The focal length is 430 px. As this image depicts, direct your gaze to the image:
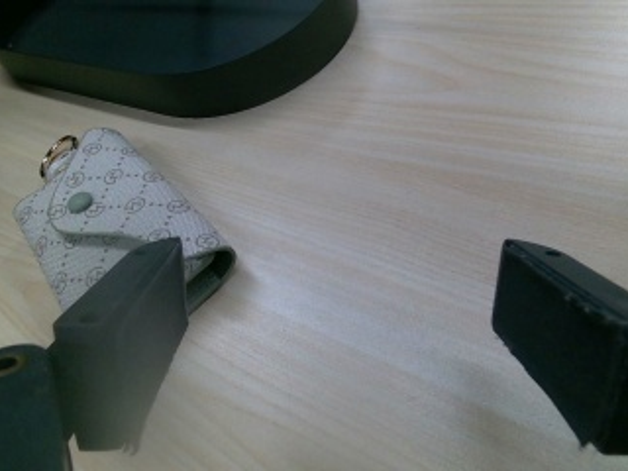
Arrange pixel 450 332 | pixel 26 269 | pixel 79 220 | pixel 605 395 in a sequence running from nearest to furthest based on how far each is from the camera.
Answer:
pixel 605 395 < pixel 450 332 < pixel 79 220 < pixel 26 269

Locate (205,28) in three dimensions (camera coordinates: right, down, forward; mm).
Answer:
(-70, -132, 269)

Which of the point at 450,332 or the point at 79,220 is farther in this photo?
the point at 79,220

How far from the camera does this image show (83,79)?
246 mm

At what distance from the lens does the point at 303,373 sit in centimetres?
14.4

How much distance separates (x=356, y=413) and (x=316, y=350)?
24 millimetres

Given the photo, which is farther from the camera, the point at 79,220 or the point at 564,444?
the point at 79,220

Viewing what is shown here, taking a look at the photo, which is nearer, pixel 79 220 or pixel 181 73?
pixel 79 220

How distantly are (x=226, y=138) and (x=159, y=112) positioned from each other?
0.168 feet

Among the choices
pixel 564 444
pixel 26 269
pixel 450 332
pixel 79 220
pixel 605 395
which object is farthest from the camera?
pixel 26 269

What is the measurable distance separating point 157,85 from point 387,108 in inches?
4.53

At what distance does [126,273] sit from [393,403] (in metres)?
0.09

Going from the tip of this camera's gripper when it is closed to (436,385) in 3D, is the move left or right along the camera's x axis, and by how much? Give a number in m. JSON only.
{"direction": "right", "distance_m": 0.033}

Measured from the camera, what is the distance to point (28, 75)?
281mm

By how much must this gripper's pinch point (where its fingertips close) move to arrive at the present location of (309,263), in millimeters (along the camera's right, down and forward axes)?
(-7, 5, 53)

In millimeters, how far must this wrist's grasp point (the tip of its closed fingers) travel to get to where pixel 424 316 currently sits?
51

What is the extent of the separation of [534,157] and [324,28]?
0.388ft

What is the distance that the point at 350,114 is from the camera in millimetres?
204

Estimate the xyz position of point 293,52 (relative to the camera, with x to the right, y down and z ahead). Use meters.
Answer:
(-0.010, -0.090, 0.208)

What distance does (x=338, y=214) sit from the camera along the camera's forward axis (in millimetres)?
175

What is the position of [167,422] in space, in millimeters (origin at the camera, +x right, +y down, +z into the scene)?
(-50, 65, 145)

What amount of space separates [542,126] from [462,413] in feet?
0.39

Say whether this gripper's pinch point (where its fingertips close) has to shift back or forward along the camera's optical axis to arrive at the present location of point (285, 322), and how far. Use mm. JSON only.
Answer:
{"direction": "forward", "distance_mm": 43}

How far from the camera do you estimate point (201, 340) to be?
159mm

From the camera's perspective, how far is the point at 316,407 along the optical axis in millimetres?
138

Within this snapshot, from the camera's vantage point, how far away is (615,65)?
0.18 metres

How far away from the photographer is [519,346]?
0.296 feet
